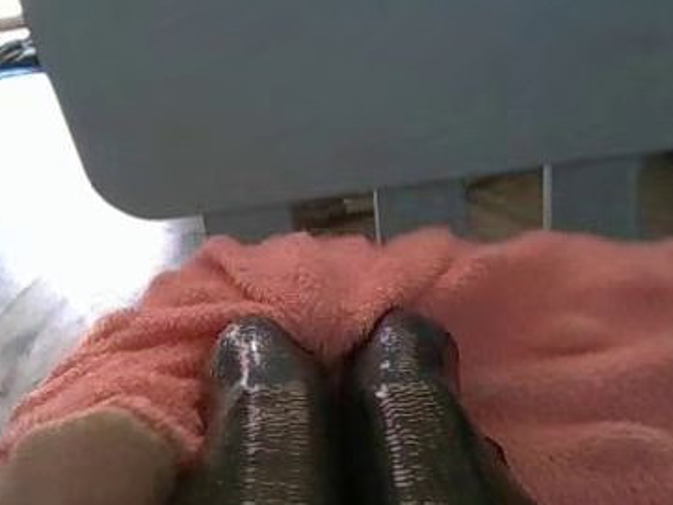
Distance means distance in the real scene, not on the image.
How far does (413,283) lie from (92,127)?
28.9 centimetres

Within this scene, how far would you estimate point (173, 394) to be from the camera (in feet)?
0.28

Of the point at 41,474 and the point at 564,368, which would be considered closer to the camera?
the point at 41,474

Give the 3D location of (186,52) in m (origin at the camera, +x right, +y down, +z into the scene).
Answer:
(-0.070, -0.093, 0.356)

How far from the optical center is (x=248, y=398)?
73 mm

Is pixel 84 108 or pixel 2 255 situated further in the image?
pixel 2 255

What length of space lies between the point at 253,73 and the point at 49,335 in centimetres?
81.4

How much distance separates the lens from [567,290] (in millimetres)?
126

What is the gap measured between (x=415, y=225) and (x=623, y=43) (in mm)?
130

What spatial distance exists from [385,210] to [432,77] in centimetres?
7.1

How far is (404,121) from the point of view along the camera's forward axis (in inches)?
14.96

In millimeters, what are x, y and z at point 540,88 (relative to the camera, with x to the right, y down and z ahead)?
(98, -78, 381)

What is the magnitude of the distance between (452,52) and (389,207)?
0.08 metres

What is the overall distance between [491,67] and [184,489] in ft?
1.12

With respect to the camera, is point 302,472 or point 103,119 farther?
point 103,119

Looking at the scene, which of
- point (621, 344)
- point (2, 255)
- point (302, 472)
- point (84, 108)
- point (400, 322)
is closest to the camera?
point (302, 472)

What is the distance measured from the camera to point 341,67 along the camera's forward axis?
1.204ft

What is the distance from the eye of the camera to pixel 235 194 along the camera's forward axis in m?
0.38

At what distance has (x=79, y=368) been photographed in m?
0.10

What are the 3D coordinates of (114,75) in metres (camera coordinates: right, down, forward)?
(-0.105, -0.083, 0.356)

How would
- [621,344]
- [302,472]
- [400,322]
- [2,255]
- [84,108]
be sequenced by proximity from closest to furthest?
[302,472] → [400,322] → [621,344] → [84,108] → [2,255]

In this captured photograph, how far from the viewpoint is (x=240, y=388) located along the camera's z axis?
0.247 ft

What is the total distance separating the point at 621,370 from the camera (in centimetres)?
10.6
